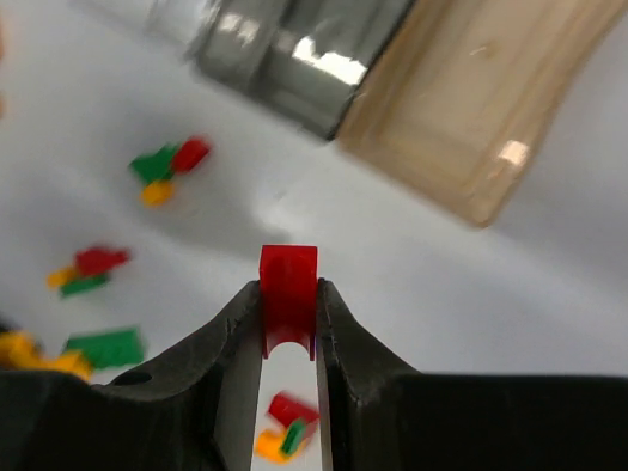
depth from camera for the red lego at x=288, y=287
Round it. 0.13 m
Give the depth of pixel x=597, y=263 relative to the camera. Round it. 0.26 m
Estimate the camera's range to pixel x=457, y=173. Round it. 0.27 m
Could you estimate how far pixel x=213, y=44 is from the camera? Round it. 0.29 m
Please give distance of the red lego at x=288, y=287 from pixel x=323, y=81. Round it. 0.18 m
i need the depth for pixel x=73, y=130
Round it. 0.32 m
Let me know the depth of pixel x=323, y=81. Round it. 0.28 m
